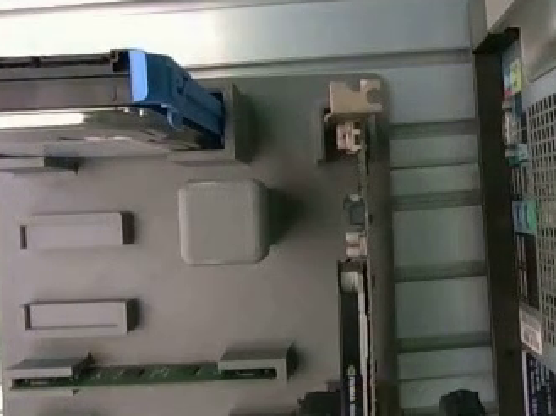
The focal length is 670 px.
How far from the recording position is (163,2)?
38.1 centimetres

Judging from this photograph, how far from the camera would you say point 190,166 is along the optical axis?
14.55 inches

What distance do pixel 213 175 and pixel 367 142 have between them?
9.9 cm

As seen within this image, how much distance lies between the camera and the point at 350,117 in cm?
26.0

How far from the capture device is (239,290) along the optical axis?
370 millimetres

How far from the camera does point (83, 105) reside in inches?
8.83

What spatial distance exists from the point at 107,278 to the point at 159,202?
5.0cm

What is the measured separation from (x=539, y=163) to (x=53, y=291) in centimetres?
26.4

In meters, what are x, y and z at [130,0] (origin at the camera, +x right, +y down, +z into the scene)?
(-0.081, -0.115, 0.383)

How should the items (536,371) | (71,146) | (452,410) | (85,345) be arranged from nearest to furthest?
(452,410) → (71,146) → (536,371) → (85,345)

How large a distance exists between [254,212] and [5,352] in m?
0.223

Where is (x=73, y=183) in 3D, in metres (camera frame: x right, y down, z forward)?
(-0.110, -0.013, 0.377)

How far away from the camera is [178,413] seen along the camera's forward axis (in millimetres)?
374

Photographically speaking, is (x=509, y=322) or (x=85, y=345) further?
(x=85, y=345)

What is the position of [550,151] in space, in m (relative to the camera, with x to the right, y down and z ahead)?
(0.117, -0.024, 0.274)

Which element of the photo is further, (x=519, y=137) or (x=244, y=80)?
(x=244, y=80)

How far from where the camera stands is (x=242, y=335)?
371 millimetres

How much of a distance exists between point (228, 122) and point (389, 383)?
165 mm

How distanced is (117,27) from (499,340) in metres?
0.271

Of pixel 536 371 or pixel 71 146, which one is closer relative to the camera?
pixel 71 146

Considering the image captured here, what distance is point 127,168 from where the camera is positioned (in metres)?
0.374

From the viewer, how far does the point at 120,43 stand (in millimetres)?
384

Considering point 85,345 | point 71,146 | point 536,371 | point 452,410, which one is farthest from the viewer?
point 85,345
